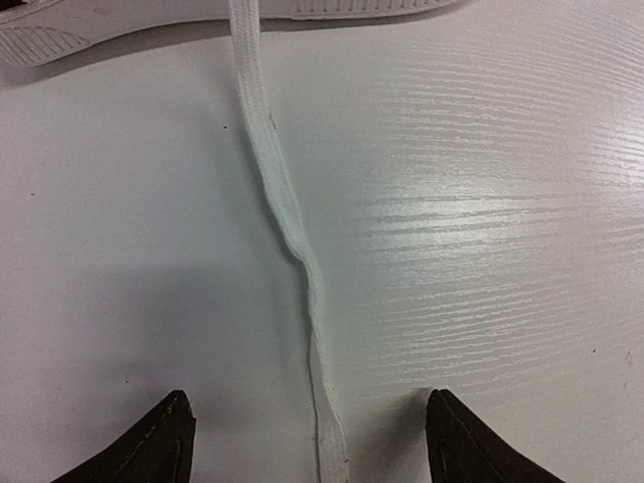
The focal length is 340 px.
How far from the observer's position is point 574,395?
0.304 feet

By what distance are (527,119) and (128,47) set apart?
160mm

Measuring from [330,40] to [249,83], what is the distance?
0.110ft

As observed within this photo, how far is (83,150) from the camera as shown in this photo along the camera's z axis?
0.359ft

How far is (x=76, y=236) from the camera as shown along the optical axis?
0.106m

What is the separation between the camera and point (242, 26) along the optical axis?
0.364ft

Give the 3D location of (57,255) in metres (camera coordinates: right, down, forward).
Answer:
(-0.097, 0.007, 0.105)

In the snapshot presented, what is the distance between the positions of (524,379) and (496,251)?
0.153 ft

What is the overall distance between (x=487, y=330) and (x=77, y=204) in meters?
0.150

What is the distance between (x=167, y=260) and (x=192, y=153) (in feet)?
0.118

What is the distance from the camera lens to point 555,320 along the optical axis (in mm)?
97

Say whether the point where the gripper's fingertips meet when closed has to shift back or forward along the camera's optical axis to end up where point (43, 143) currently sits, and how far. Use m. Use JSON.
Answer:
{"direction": "forward", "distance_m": 0.018}

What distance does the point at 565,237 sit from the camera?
10.0 cm

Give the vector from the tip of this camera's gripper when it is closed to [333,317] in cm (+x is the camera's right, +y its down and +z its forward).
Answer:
(0.7, -2.8, 0.7)

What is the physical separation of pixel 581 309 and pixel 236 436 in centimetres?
12.8

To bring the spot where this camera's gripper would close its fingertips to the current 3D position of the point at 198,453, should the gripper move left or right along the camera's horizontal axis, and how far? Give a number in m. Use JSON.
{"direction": "left", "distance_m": 0.038}

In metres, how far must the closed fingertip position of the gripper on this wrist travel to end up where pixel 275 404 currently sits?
0.012

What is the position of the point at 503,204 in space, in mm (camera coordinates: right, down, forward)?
(63, -10, 102)

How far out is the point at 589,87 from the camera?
0.106 metres

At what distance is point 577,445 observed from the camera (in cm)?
9.0

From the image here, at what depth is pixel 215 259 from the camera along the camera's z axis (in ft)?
0.338

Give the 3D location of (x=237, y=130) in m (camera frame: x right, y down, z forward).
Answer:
(-0.024, -0.035, 0.107)
